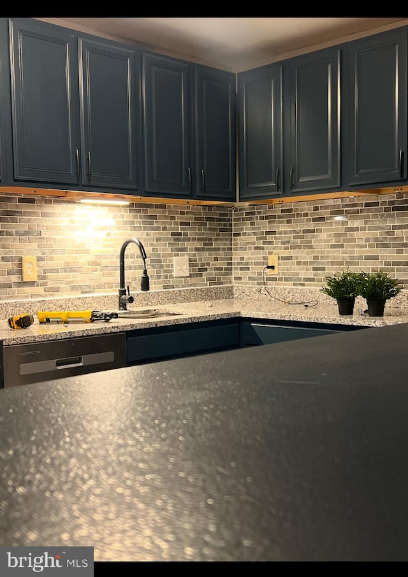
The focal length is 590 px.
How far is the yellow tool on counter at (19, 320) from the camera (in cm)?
287.9
